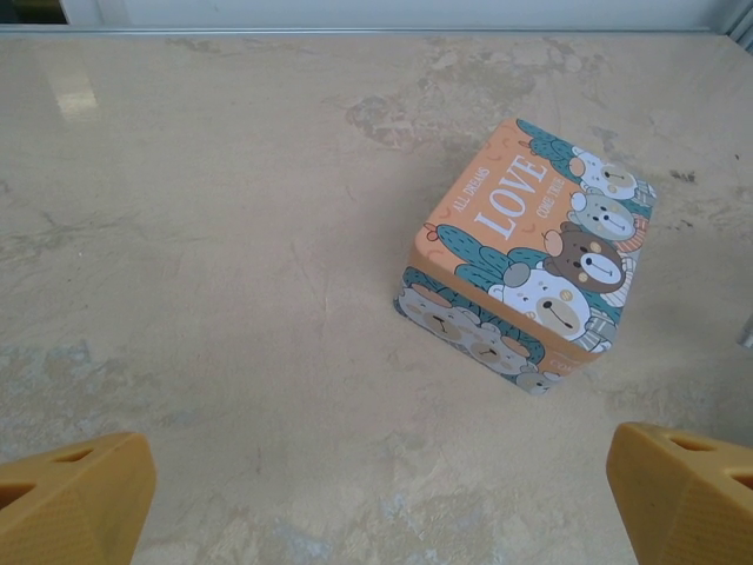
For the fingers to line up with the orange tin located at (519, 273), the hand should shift 9 cm right.
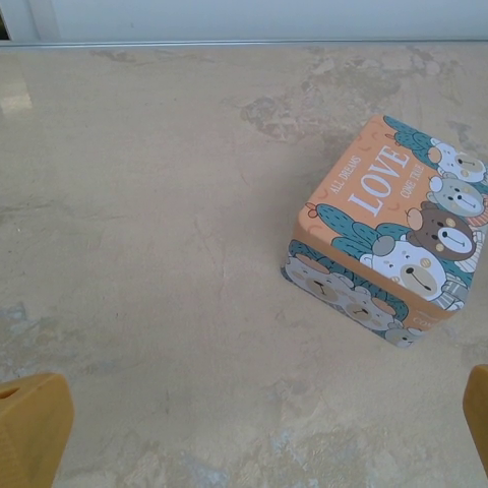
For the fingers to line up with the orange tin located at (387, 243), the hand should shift 9 cm right.
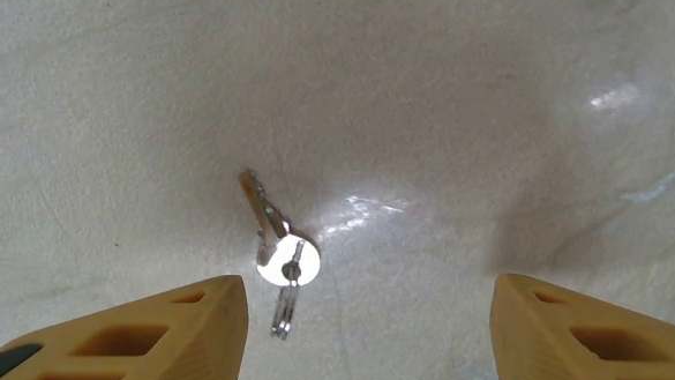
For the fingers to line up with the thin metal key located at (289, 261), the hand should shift 2 cm left.
